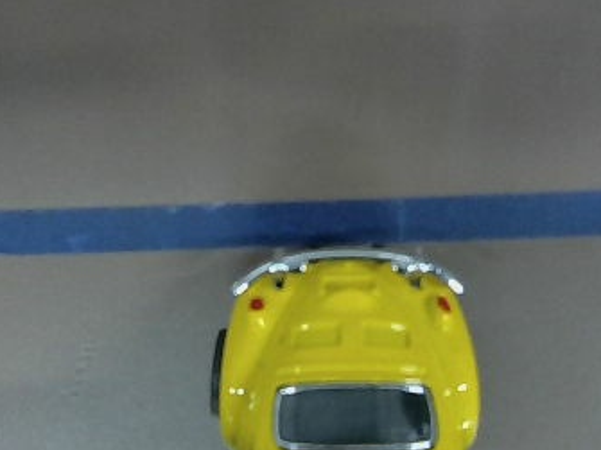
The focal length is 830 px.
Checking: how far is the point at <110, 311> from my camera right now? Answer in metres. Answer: 0.181m
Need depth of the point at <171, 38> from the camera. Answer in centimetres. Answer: 15.3cm
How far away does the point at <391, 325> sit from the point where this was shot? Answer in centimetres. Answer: 14.1cm
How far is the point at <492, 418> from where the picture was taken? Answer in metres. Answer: 0.197m
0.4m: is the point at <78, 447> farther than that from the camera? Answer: No
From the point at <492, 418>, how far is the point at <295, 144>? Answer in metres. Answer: 0.084m
